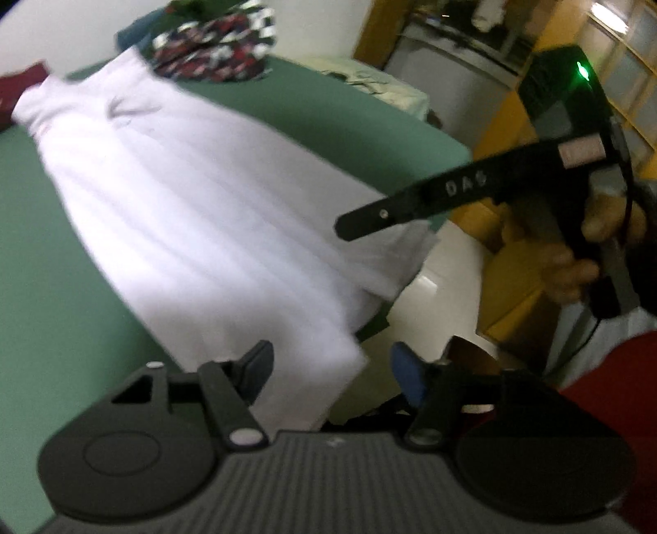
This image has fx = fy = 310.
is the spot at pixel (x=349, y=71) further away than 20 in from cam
Yep.
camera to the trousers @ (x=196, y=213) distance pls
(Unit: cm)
Roughly 22.5 cm.
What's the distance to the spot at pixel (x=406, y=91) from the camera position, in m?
Roughly 1.094 m.
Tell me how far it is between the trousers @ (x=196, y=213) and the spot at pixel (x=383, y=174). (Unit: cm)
Roughly 22.6 cm.
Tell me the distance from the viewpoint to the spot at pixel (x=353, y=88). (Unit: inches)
Roughly 22.2 in.
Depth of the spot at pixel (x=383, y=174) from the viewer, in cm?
Roughly 35.6 cm.
